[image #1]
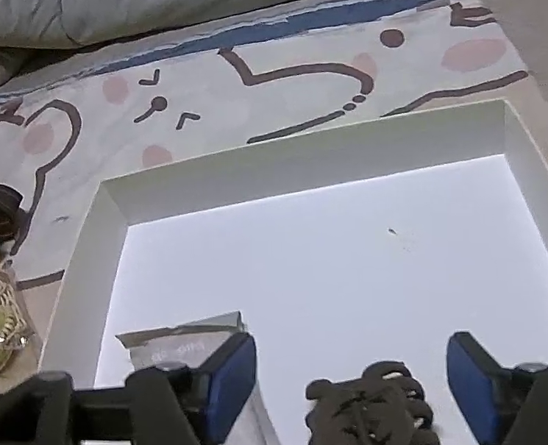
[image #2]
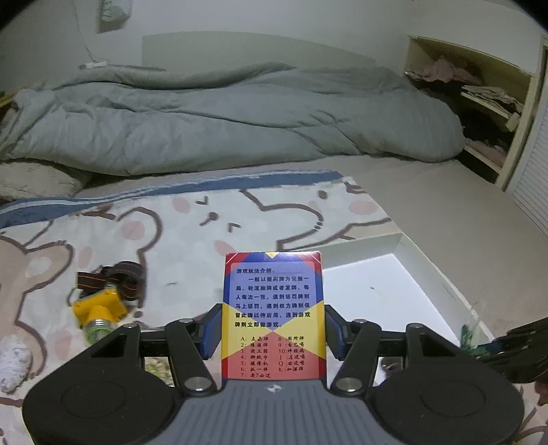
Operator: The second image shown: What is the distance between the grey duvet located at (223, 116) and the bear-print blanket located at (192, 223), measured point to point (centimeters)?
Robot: Around 37 cm
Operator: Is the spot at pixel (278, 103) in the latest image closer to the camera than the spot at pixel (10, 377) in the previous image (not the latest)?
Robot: No
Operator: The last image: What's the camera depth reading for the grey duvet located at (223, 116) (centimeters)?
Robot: Around 62 cm
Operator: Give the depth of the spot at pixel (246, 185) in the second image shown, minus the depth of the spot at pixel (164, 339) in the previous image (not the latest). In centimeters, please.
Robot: 20 cm
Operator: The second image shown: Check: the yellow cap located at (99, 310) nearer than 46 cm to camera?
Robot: Yes
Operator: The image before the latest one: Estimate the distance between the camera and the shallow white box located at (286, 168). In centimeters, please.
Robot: Around 40 cm
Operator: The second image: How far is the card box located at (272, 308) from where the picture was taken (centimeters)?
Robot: Around 14 cm
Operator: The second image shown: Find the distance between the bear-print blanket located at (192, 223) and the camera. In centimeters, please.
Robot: Around 43 cm
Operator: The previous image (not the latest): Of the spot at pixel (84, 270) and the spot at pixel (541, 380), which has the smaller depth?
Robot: The spot at pixel (541, 380)
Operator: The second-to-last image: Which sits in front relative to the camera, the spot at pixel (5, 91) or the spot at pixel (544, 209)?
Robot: The spot at pixel (544, 209)
